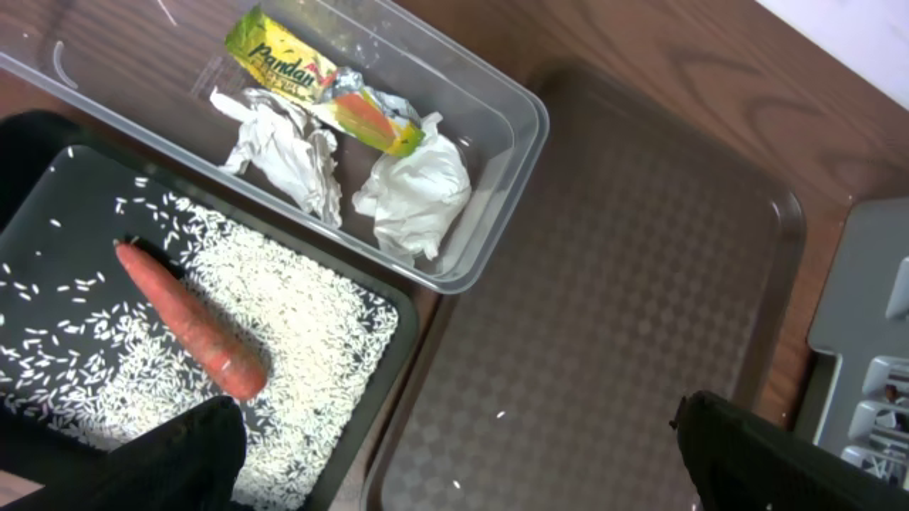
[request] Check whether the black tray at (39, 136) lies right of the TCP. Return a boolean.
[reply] False
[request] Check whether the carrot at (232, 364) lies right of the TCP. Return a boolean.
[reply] False
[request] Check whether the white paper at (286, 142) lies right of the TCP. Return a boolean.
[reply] False
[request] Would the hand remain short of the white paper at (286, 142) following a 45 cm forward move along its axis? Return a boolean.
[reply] False
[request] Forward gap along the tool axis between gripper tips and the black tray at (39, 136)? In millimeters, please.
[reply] 206
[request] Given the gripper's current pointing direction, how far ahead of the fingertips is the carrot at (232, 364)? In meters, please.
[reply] 0.162
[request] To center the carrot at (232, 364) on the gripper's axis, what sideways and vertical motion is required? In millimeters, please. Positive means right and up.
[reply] [-144, -119]
